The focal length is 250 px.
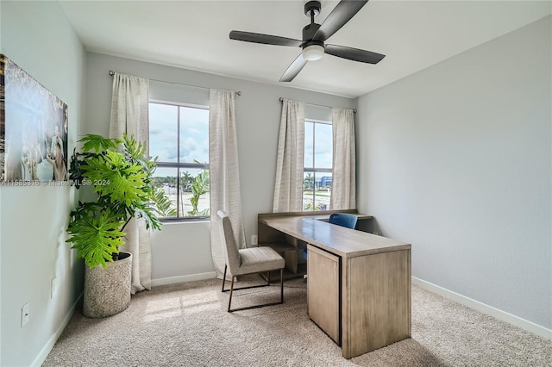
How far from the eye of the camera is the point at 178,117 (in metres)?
3.17

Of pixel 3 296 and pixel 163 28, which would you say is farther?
pixel 163 28

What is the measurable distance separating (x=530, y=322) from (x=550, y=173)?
1.27 meters

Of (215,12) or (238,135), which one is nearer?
(215,12)

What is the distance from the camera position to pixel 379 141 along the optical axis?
3732mm

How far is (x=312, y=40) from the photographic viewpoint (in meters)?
1.89

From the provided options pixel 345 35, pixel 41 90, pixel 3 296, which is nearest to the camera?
pixel 3 296

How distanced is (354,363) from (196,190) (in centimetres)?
252

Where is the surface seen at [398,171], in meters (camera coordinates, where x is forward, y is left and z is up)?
(3.43, -1.66, 0.16)

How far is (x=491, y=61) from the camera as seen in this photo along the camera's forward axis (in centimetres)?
243

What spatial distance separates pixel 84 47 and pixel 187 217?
2.11 meters

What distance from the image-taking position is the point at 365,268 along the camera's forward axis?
1793mm

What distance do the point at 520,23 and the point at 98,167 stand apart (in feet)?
12.6

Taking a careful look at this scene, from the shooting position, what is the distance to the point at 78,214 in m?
2.20

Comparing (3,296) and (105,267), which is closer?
(3,296)

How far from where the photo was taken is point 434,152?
2.97 meters

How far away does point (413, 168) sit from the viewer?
10.5 feet

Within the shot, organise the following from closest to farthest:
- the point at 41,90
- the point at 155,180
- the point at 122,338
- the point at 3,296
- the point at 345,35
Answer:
the point at 3,296 → the point at 41,90 → the point at 122,338 → the point at 345,35 → the point at 155,180

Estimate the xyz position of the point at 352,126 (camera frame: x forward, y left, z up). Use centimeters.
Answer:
(408, -124, 93)

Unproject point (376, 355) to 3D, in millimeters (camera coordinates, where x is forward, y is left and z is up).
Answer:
(1787, -713, -1222)

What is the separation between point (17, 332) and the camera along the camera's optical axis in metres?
1.41

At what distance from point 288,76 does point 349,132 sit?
1879mm

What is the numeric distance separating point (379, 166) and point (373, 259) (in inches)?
88.2
